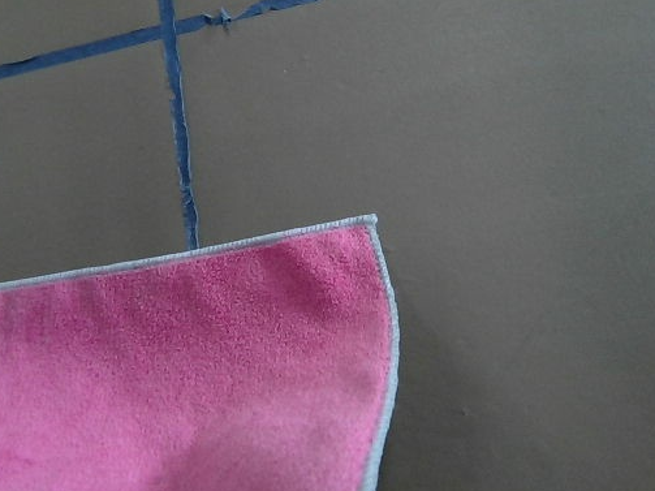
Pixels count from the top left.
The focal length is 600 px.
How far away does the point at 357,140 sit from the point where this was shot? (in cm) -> 34.9cm
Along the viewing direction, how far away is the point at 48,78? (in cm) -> 38.6cm
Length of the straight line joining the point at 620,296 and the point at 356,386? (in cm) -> 14.6cm
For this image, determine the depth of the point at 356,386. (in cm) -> 28.0cm
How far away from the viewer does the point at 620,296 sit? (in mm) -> 311mm
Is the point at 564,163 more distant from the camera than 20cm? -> Yes
